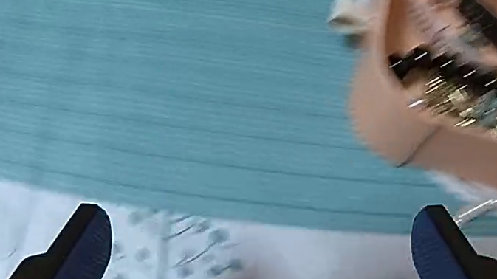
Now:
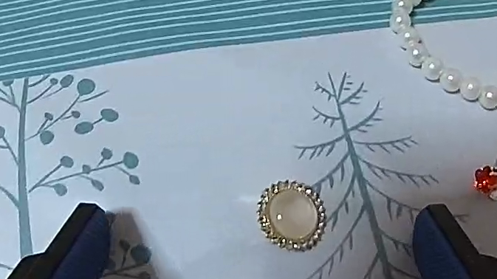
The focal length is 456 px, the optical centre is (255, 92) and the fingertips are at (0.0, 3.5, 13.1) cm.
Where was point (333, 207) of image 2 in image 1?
out of view
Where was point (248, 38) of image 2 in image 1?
[345, 226]
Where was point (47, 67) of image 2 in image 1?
[185, 207]
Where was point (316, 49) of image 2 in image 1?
[389, 246]
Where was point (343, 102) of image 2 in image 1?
out of view
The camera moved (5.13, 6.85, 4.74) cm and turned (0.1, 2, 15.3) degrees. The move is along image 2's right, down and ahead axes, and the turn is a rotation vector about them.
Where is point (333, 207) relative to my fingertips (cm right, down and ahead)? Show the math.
In image 1: out of view, so can't triangulate
Estimated depth: about 12.3 cm
Right of the camera = (x - centre x) * depth / focal length = (333 - 255) * 12.3 / 456 = 2.1 cm
Down from the camera = (y - centre y) * depth / focal length = (207 - 92) * 12.3 / 456 = 3.1 cm
From the fingertips = (right, down, depth) - fingertips = (2.1, 3.1, 12.3) - (0.0, 3.5, 13.1) = (2.1, -0.4, -0.8) cm
Between the fingers? maybe
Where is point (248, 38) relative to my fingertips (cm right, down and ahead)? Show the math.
In image 1: (345, 226)
Lens distortion: small
With the camera's turn undone = (345, 226) rotated by (-0.1, -2, -15.3) degrees = (361, 200)
Parallax in y = 200 - 38 = 162 px
Pixels from centre = 200 - 92 = 108 px
Depth = (focal length * move down - pixels from centre * move ahead) / parallax = (456 * 6.85 - 108 * 4.74) / 162 = (3123.6 - 511.92) / 162 = 2611.68 / 162 = 16.1 cm
Right of the camera = (x - centre x) * depth / focal length = (248 - 255) * 16.1 / 456 = -0.2 cm
Down from the camera = (y - centre y) * depth / focal length = (38 - 92) * 16.1 / 456 = -1.9 cm
From the fingertips = (right, down, depth) - fingertips = (-0.2, -1.9, 16.1) - (0.0, 3.5, 13.1) = (-0.2, -5.4, 3.0) cm
Between the fingers? no
